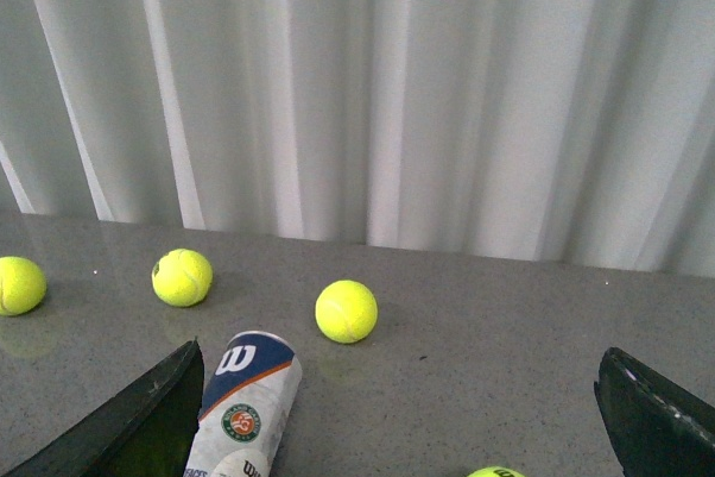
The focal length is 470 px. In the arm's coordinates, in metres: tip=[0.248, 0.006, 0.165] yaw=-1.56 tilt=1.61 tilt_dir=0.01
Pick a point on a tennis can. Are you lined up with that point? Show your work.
Tennis can: at (241, 438)
Where the gripper would land if lowered vertically: below the picture
Error right in the picture ≈ -0.092 m
Error up in the picture ≈ 0.155 m
Picture right, in the arm's axes = (cos(yaw), sin(yaw)) = (cos(-1.56), sin(-1.56)) = (0.011, -1.000)
Picture up, in the arm's axes = (-sin(yaw), cos(yaw)) = (1.000, 0.011)
Move = error right × picture right + error up × picture up = -0.092 × (0.011, -1.000) + 0.155 × (1.000, 0.011) = (0.154, 0.094) m
Goal = tip + move = (0.248, 0.006) + (0.154, 0.094) = (0.402, 0.100) m
Length of the move = √(0.154² + 0.094²) = 0.180 m
Lined up (within 0.02 m)? 0.180 ≥ 0.02, so no
